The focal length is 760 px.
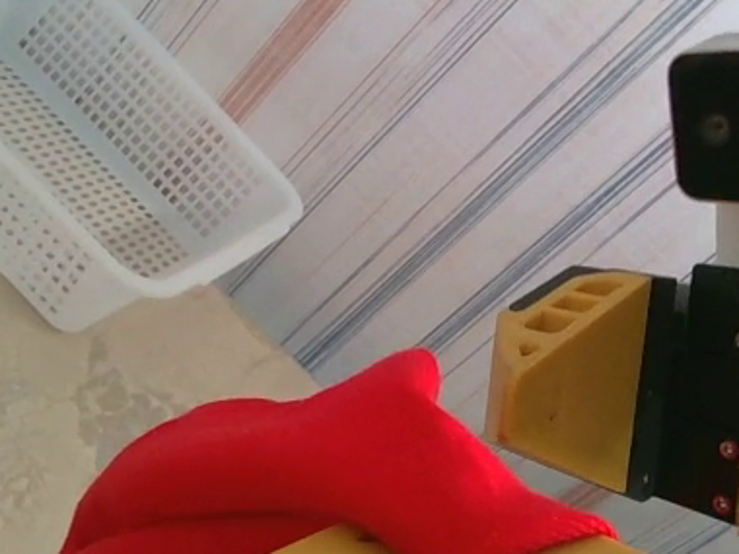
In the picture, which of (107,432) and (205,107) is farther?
(205,107)

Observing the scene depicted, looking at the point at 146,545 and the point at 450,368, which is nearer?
the point at 146,545

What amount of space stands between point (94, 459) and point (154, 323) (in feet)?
0.475

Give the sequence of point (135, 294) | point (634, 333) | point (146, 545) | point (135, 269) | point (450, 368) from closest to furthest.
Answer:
point (146, 545) → point (634, 333) → point (135, 294) → point (135, 269) → point (450, 368)

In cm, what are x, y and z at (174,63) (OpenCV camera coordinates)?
(-17.7, -19.5, 69.7)

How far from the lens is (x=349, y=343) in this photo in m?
0.786

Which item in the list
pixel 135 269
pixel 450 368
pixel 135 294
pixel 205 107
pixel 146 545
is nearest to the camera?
pixel 146 545

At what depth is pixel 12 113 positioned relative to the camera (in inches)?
26.30

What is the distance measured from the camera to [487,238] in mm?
709

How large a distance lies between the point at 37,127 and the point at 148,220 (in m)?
0.122

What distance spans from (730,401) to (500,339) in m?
0.073

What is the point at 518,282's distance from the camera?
718 mm

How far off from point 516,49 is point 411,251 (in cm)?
21.4

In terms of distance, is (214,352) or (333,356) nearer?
(214,352)

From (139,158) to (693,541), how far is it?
669mm

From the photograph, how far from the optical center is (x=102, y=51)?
0.706 metres

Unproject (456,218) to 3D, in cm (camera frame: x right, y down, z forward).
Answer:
(8.2, -5.5, 71.1)

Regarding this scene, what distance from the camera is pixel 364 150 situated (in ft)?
2.330

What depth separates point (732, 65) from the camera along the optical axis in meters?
0.183

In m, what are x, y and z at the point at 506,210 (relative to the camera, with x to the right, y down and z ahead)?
(0.128, -0.062, 0.695)

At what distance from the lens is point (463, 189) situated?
0.699 meters

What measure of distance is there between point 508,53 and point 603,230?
182 millimetres

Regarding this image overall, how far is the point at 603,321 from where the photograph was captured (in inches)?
7.17
